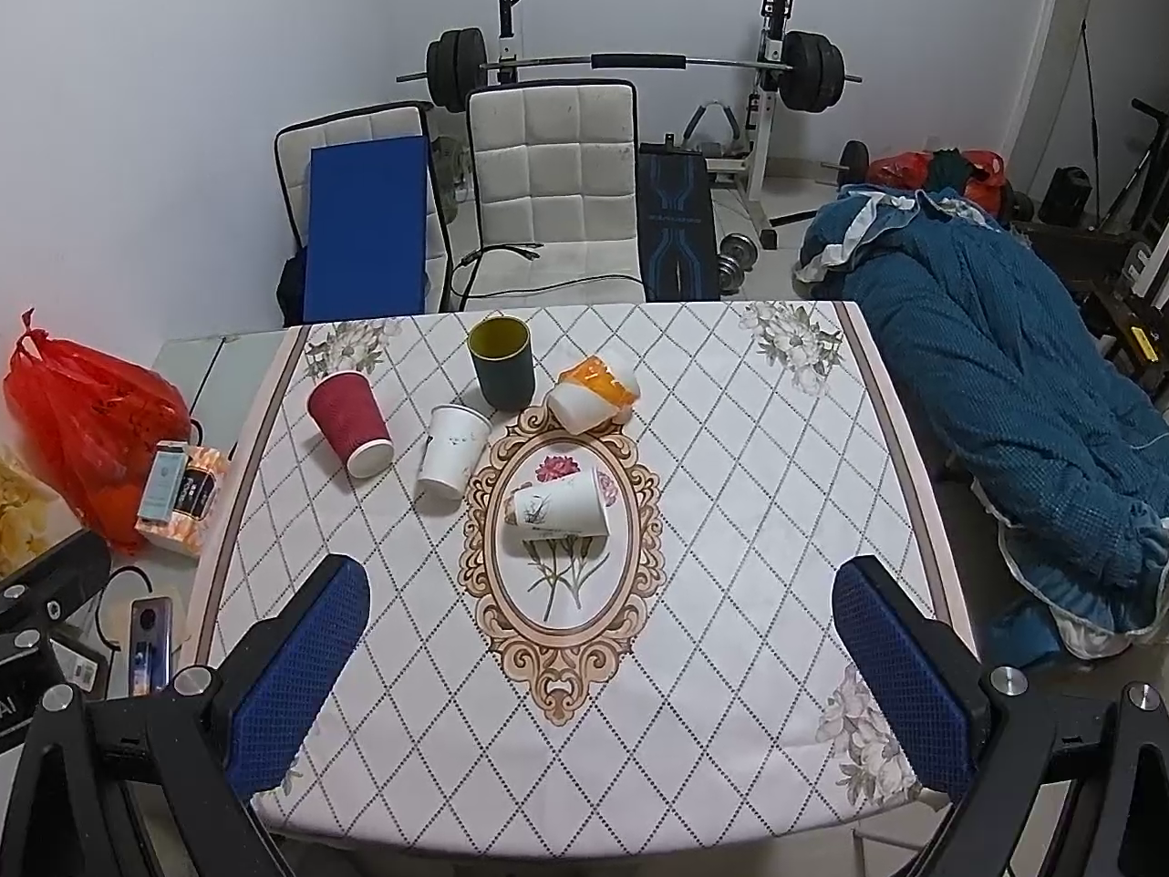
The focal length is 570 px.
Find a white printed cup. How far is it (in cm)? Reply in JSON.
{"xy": [562, 506], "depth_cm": 55.7}
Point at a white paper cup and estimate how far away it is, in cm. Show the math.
Location: (450, 450)
Endpoints: (439, 497), (465, 406)
Span in the image = √((465 - 439)² + (497 - 406)²) = 95 px
True span ≈ 10.5 cm
Distance = focal length · true span / span in the image = 570 · 10.5 / 95 = 63.0 cm
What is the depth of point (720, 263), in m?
1.926
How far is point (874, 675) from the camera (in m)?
0.088
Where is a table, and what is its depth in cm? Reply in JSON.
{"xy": [698, 600], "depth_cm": 55.3}
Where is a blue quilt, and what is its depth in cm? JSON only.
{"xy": [1017, 417], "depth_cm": 110.1}
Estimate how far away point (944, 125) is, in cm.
224.1
